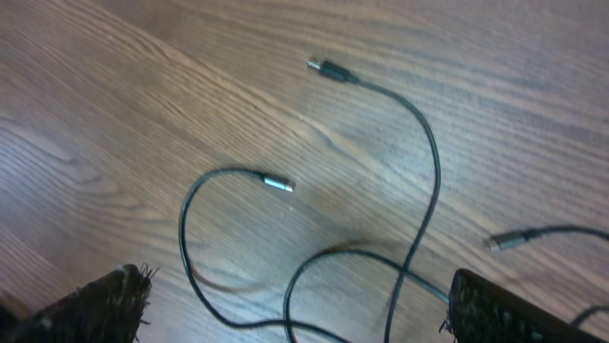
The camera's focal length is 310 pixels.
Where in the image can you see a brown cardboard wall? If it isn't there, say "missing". missing
Where in the image can you see the table? If it isn't there, say "missing". 113,113
What's the camera depth reading for the dark plug at 327,70 in cm? Digits only. If it isn't there, say "missing". 28.8
Report the depth value at the silver-tipped plug at 279,183. Measure in cm. Digits only. If it isn't there, say "missing". 29.9
In this picture, how far from the camera is the surface at 138,151 in cm? Digits only. 33.1
